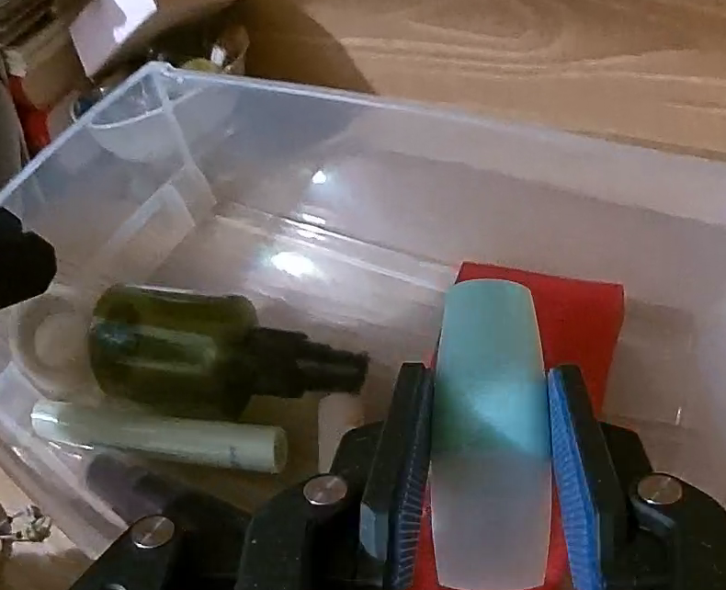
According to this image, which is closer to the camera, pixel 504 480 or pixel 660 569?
pixel 660 569

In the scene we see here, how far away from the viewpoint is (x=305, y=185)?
0.236m

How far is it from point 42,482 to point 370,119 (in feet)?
0.632

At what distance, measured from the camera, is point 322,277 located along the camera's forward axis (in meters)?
0.239

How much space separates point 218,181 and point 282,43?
0.101 metres

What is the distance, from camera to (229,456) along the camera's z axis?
174mm

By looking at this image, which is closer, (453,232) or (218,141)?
(453,232)

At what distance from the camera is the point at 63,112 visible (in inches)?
11.55

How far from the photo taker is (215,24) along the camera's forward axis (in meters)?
0.288

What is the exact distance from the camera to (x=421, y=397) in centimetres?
10.5

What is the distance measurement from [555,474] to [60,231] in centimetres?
21.1

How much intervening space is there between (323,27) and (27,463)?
26.4cm

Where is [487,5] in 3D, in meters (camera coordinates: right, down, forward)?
(0.055, -0.139, 0.242)

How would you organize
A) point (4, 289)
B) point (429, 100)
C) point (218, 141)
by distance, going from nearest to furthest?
point (4, 289), point (218, 141), point (429, 100)

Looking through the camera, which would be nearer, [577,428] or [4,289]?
[577,428]

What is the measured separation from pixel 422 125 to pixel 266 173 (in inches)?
3.60

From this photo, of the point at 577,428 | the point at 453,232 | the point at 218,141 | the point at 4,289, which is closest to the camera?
the point at 577,428

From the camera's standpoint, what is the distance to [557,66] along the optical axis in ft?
0.821

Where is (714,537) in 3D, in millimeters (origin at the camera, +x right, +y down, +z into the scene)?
(43, 33, 58)

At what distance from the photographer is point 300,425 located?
0.187 metres

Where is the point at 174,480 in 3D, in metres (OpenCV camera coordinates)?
(-0.063, 0.060, 0.171)

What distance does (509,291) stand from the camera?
134mm

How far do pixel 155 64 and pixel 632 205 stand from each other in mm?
208
